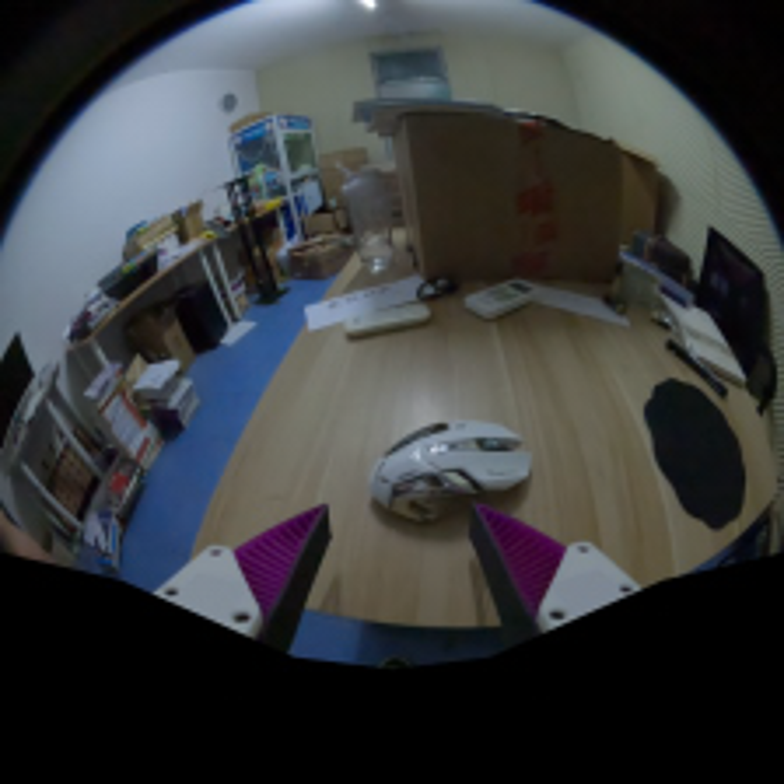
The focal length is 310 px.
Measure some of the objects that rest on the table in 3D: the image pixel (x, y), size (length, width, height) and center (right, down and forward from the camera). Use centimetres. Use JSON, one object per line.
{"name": "white computer mouse", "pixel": [435, 463], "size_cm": [12.4, 6.0, 4.0], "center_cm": [4.6, 5.9, 22.6]}

